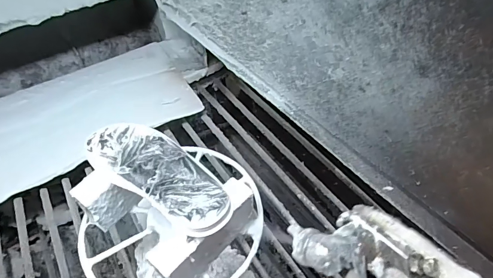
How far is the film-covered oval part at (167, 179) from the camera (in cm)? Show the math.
Edges: (97, 130), (228, 221)
True size ≈ 20.8 cm
Apparent size = √((228 - 97)² + (221 - 130)²) = 160 px
Focal length ≈ 340 px
Depth = focal length × true size / apparent size = 340 × 20.8 / 160 = 44.2 cm
